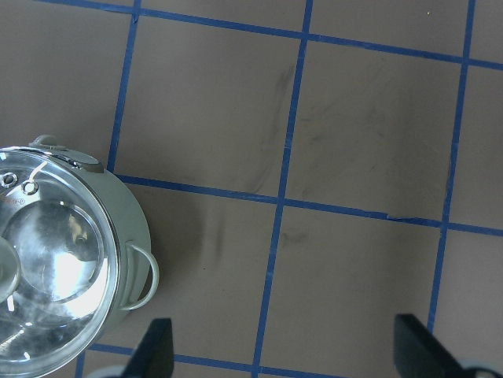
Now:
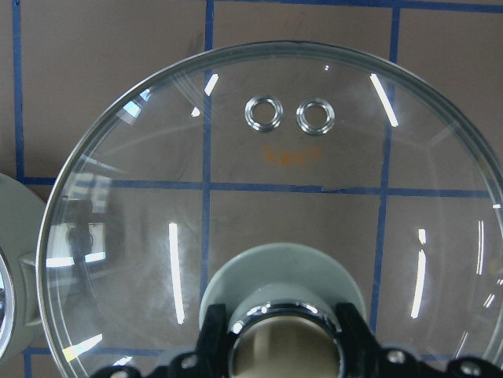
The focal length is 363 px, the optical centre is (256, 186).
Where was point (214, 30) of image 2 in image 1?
[304, 64]
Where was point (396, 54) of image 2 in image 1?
[462, 104]
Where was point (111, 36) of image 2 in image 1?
[214, 59]
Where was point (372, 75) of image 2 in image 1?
moved
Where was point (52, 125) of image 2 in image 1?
[147, 130]
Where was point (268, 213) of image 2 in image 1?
[336, 233]
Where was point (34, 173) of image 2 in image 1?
[123, 172]
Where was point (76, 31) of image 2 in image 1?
[183, 51]
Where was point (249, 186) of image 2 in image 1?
[320, 206]
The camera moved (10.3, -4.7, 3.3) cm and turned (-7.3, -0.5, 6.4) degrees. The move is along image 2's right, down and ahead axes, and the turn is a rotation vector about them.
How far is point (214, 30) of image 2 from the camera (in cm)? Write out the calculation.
Same point in image 1: (304, 64)
Lens distortion: small
Corrected for the turn = (304, 64) rotated by (7.3, 0.5, -6.4) degrees = (293, 5)
Disparity in x = 293 - 214 = 79 px
Pixels from centre = 293 - 256 = 37 px
Depth = (focal length * move right - pixels from centre * move ahead) / disparity = (363 * 10.3 - 37 * 3.3) / 79 = (3738.9 - 122.1) / 79 = 3616.8 / 79 = 45.8 cm
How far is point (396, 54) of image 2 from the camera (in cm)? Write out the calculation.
Same point in image 1: (462, 104)
Lens distortion: small
Corrected for the turn = (462, 104) rotated by (7.3, 0.5, -6.4) degrees = (462, 29)
Disparity in x = 462 - 396 = 66 px
Pixels from centre = 462 - 256 = 206 px
Depth = (focal length * move right - pixels from centre * move ahead) / disparity = (363 * 10.3 - 206 * 3.3) / 66 = (3738.9 - 679.8) / 66 = 3059.1 / 66 = 46.4 cm
